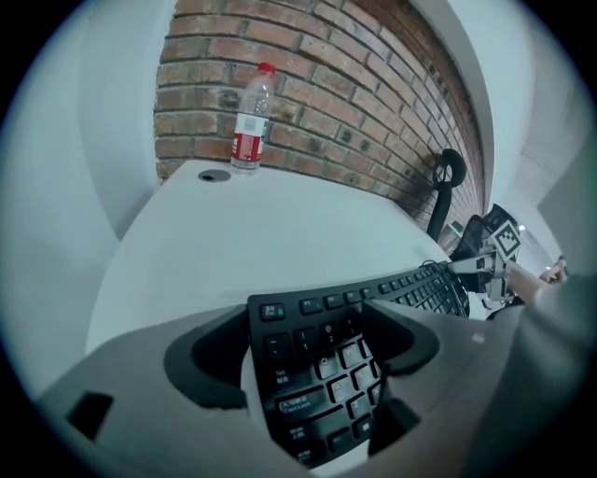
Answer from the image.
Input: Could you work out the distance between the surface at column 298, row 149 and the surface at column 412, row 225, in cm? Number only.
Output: 47.0
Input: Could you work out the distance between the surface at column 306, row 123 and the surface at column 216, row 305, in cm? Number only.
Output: 40.9
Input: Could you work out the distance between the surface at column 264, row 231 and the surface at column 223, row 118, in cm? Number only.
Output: 29.7
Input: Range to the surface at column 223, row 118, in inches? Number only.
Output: 9.4
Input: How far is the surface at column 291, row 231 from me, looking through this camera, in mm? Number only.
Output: 203
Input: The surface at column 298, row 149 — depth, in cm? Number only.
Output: 34.7
